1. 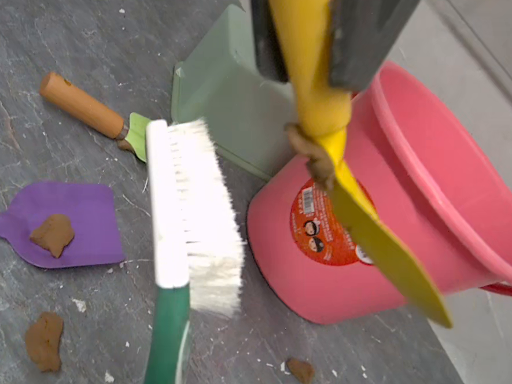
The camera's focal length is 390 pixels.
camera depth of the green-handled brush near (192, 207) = 13cm
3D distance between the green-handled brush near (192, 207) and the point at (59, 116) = 27cm
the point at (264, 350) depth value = 37cm
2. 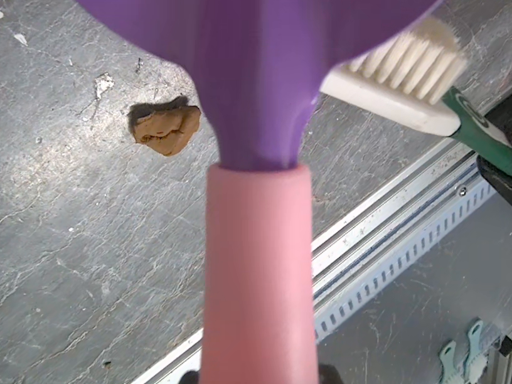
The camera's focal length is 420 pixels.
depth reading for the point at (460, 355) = 67cm
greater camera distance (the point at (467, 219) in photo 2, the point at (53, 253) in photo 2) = the point at (467, 219) in photo 2
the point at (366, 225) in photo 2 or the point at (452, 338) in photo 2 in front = the point at (366, 225) in photo 2
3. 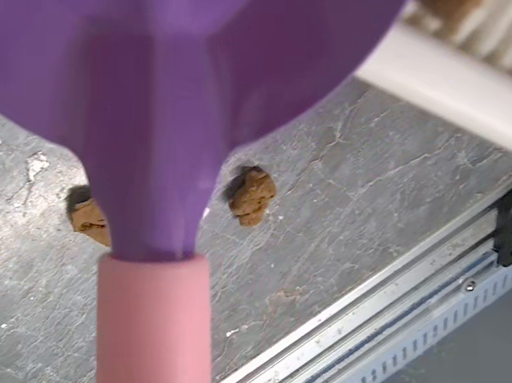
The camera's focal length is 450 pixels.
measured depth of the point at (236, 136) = 7cm
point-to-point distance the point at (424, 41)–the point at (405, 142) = 22cm
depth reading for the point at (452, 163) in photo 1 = 47cm
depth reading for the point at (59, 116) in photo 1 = 33cm
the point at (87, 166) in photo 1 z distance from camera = 32cm
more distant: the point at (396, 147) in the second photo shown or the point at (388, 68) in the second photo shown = the point at (396, 147) in the second photo shown
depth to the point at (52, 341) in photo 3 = 21cm
